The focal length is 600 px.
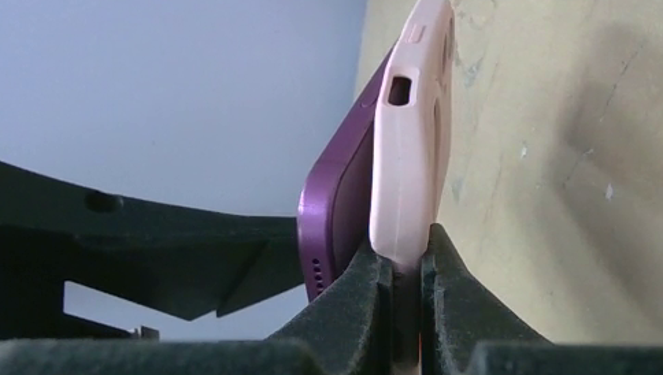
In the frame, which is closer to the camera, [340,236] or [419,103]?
[340,236]

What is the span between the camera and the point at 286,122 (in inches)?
28.07

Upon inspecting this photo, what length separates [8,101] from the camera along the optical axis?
0.671 meters

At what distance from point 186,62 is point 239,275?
0.523m

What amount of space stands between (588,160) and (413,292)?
15.9 cm

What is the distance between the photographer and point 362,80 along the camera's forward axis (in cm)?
64.6

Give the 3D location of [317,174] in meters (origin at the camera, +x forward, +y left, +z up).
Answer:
(0.126, 0.003, 0.003)

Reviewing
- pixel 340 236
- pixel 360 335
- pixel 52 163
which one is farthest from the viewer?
pixel 52 163

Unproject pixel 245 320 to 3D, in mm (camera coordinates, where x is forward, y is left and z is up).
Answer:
(757, 102, -164)

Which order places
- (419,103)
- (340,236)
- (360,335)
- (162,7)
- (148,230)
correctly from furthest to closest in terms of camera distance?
(162,7), (148,230), (419,103), (340,236), (360,335)

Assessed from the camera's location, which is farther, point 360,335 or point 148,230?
point 148,230

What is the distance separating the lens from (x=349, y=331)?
3.21 inches

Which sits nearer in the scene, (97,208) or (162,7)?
(97,208)

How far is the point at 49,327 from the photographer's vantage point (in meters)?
0.175

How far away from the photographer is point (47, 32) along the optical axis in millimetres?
651

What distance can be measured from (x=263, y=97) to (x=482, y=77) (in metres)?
0.404

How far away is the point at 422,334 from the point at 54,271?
5.18 inches

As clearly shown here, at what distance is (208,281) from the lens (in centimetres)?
19.5

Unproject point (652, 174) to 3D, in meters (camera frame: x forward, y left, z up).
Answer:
(0.190, -0.109, 0.004)

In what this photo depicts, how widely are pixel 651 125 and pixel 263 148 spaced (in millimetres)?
563

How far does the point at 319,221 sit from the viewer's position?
120mm

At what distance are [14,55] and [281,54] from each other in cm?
27.0

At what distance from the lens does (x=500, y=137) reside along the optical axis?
305 millimetres
